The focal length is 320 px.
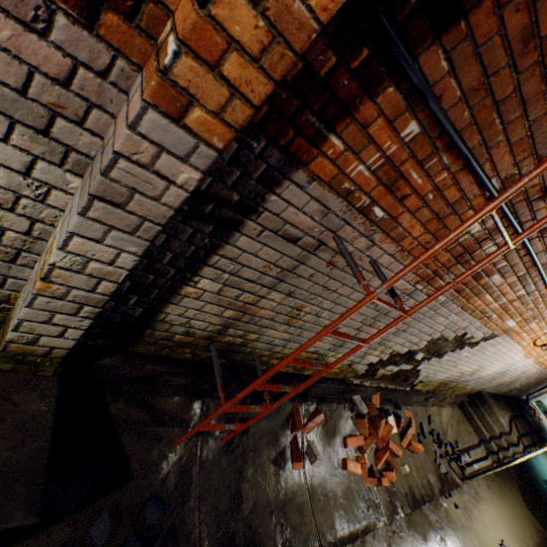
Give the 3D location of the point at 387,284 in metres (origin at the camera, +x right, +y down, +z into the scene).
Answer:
(0.55, 0.06, 1.50)

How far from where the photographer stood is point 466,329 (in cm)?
365

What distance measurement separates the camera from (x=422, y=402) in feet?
18.7

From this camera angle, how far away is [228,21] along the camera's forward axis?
0.81 m

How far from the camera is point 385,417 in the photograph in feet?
15.0

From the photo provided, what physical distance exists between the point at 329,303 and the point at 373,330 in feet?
2.82

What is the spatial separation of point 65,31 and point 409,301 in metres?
2.71

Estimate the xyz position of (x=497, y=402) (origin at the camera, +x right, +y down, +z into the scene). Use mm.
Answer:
(5656, 3262, 7662)

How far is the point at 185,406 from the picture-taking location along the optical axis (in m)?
2.46

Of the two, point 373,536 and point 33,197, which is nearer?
point 33,197

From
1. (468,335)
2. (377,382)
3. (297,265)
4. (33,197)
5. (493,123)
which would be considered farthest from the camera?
(377,382)

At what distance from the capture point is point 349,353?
6.60ft

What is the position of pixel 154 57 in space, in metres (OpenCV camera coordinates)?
(-0.34, -0.63, 0.96)

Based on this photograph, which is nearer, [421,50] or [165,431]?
[421,50]

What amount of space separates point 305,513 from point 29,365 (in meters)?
2.68

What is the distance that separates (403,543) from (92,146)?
5044 mm

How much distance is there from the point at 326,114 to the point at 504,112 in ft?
2.80

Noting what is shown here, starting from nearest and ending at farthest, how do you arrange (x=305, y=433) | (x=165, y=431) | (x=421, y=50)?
(x=421, y=50) < (x=165, y=431) < (x=305, y=433)

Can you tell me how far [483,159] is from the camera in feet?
5.37

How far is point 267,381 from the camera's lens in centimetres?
293

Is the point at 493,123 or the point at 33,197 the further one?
the point at 493,123

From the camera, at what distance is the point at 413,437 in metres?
5.05

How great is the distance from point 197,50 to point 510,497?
1014 cm
